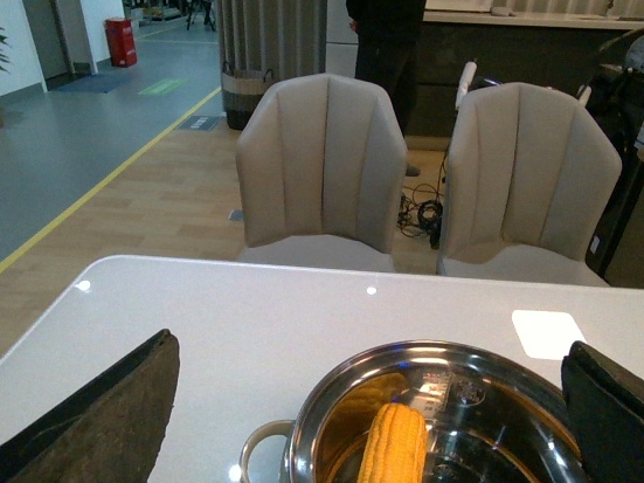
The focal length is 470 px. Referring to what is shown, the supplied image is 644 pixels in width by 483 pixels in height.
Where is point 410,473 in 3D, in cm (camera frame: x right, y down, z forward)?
(6.5, 16.8, 33.3)

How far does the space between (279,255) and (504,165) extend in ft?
2.343

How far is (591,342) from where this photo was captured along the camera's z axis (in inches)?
25.62

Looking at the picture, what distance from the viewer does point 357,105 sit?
1350 mm

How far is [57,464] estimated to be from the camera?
0.205ft

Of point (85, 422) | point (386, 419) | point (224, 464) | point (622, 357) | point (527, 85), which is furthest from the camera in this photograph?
point (527, 85)

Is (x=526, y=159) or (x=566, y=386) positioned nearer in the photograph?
(x=566, y=386)

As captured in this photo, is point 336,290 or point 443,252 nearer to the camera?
point 336,290

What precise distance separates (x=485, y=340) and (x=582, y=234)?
2.922ft

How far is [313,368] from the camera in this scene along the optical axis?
0.598 meters

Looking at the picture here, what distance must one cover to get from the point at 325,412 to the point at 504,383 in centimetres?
15.8

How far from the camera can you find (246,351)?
0.626 metres

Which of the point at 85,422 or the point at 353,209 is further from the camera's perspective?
the point at 353,209

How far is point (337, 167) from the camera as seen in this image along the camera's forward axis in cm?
142.4

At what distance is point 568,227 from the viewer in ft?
4.509

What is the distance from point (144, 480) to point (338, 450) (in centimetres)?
33.1

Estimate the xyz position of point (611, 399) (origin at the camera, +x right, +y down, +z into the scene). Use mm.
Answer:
(52, 29, 82)

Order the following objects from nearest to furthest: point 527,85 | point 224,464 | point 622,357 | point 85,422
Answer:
point 85,422
point 224,464
point 622,357
point 527,85

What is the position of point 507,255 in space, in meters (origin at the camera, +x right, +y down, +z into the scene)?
(0.568, 0.043, 1.416)

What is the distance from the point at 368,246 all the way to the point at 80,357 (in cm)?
96.9

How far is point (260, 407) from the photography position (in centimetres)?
53.9

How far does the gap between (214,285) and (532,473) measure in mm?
525

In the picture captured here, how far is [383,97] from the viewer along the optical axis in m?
1.338
